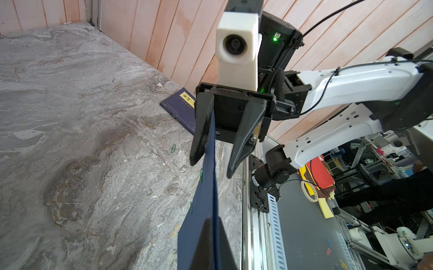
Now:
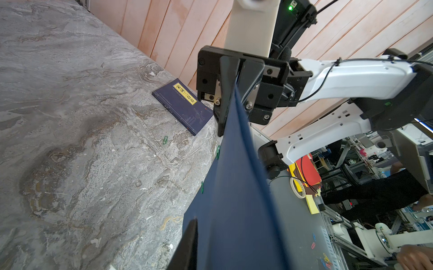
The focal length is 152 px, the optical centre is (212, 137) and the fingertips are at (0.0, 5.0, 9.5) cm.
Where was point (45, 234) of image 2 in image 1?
[66, 242]
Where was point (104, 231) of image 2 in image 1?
[119, 239]
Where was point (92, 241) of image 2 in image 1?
[108, 248]
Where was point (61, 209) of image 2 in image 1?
[79, 218]
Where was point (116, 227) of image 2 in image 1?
[130, 234]
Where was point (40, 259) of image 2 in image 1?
[61, 266]
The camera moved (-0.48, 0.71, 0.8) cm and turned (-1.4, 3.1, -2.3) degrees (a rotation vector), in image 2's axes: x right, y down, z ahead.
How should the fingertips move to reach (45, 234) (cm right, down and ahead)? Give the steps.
Match in image 1: (66, 242)
Lens distortion: small
Without the rotation = (66, 242) rotated by (1.4, -3.1, 2.3) degrees = (48, 236)
Shift in x = 48 - 45 = 3 px, too small to triangulate
Depth by eye ~ 20.7 cm
Right of the camera ~ -22.9 cm
Down from the camera ~ 12.4 cm
From the fingertips = (right, down, depth) - fingertips = (-22.9, 12.4, 20.7) - (0.0, 5.0, 9.5) = (-22.9, 7.4, 11.2) cm
Between the fingers? no
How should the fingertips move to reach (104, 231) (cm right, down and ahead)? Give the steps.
Match in image 1: (119, 239)
Lens distortion: small
Without the rotation = (119, 239) rotated by (1.4, -3.1, 2.3) degrees = (105, 233)
Shift in y = 233 - 231 = 2 px, too small to triangulate
Depth by eye ~ 24.4 cm
Right of the camera ~ -17.3 cm
Down from the camera ~ 14.1 cm
From the fingertips = (right, down, depth) - fingertips = (-17.3, 14.1, 24.4) - (0.0, 5.0, 9.5) = (-17.3, 9.1, 14.9) cm
Between the fingers? no
